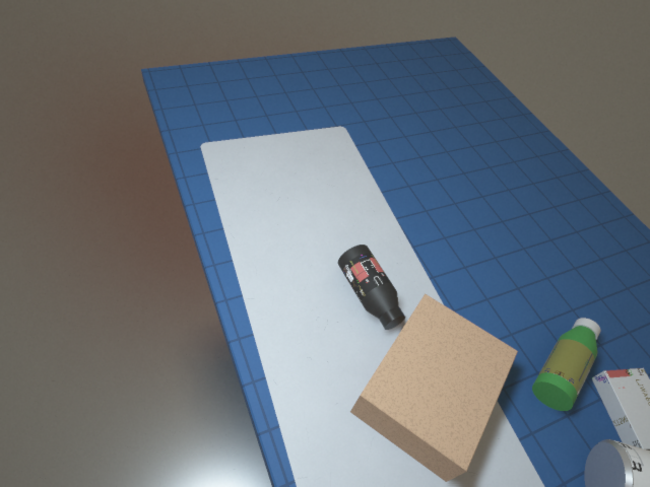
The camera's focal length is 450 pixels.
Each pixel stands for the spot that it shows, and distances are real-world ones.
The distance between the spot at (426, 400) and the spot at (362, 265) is 7.1 inches.
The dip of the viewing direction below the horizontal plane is 52°.
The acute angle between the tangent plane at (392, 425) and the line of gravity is 1°.
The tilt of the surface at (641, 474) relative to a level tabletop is 2°.
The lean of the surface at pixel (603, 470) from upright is 0°.
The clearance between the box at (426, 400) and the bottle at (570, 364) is 1.6 inches.
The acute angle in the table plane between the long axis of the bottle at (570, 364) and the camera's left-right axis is 50°.
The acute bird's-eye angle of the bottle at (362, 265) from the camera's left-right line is 63°.
